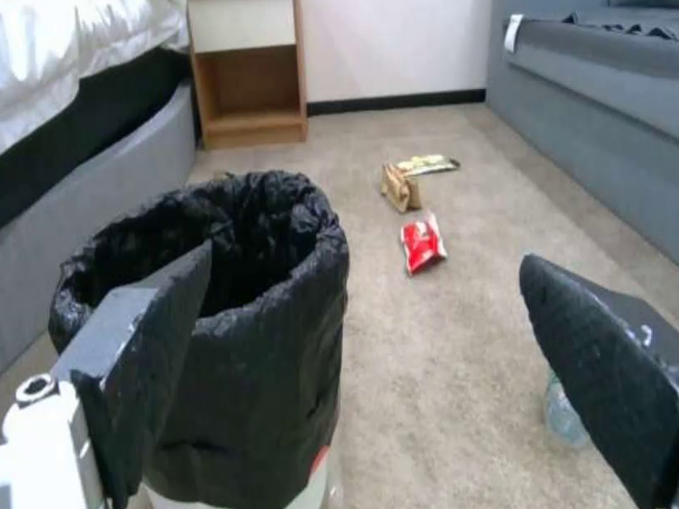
How far is the spot at pixel column 279, row 448 from where the picture was taken?

Looks like 0.331m.

what depth is the spot at pixel column 656, row 175 at

0.855m, roughly.

Quick one: the spot at pixel column 464, row 344 nearer the lens than the spot at pixel column 412, row 440? (yes/no)

no

